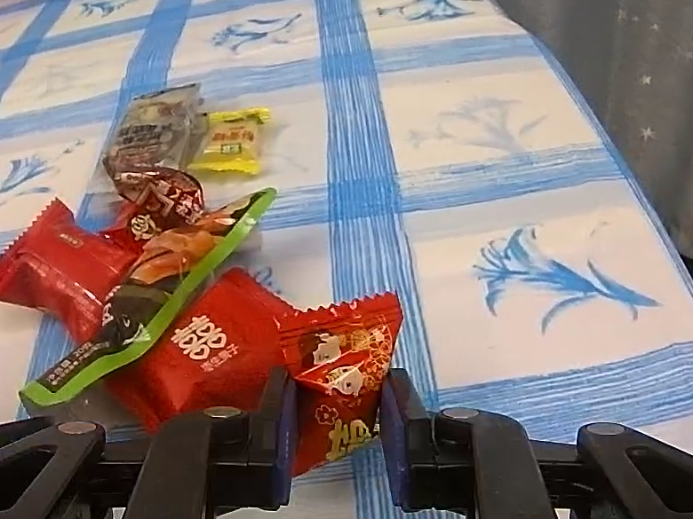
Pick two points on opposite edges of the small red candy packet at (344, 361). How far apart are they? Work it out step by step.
Actual span ~ 3.3 cm
Edge pixels: (338, 303), (353, 448)
Span in pixels = sqrt((353 - 338)**2 + (448 - 303)**2) = 146 px
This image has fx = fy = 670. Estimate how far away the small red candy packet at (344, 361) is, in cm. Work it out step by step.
Distance = focal length * actual span / span in pixels = 670 * 3.3 / 146 = 15.1 cm
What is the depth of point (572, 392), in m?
0.19
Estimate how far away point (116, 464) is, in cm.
8.4
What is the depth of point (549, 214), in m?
0.25
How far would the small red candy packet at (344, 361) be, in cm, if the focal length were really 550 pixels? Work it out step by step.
Distance = focal length * actual span / span in pixels = 550 * 3.3 / 146 = 12.4 cm
